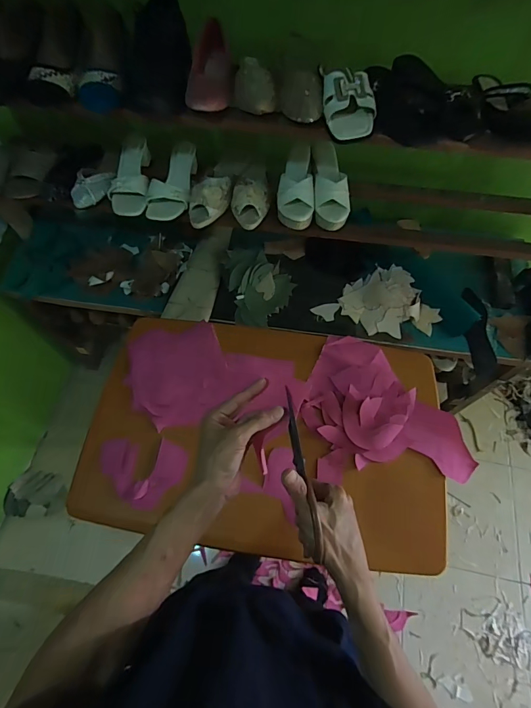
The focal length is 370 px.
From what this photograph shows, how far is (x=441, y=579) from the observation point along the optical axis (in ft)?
4.070

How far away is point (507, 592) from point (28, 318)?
1.812 m

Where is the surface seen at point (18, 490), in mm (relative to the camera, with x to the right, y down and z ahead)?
(-903, 500, 1348)

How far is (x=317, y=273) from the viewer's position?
1.072 m

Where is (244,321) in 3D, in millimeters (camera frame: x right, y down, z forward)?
(-58, -88, 1001)

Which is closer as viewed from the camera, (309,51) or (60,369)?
(309,51)

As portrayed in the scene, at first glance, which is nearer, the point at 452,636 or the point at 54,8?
the point at 54,8

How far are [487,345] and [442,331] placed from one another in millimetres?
117

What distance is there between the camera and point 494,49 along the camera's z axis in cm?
83.2

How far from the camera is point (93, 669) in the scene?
32.9cm

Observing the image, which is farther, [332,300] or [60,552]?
[60,552]

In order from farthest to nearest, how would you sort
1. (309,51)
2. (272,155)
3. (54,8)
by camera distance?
(272,155) > (309,51) > (54,8)

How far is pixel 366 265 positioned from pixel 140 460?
31.95 inches

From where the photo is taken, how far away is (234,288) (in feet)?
3.276

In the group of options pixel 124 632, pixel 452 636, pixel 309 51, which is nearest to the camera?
pixel 124 632

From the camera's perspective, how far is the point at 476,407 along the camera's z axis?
151.5cm

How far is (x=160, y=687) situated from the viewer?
0.267 meters

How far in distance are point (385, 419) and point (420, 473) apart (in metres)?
0.125

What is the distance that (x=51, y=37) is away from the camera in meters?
0.660

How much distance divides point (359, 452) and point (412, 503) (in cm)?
13.8

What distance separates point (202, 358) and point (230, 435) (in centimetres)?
44.4

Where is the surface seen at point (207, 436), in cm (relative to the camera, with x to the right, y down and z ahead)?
(-7.0, 10.0, 44.7)

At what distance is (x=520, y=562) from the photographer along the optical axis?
1276mm
